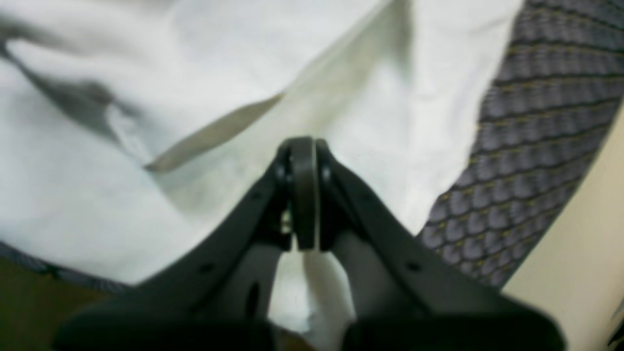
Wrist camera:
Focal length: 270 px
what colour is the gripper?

The gripper is black.

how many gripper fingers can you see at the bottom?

Two fingers

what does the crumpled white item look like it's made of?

It looks like soft fabric.

The point at 17,123 to the spot at 243,87, how far, in inches? Number only.

3.7

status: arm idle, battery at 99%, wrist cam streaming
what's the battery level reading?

The battery is at 99%.

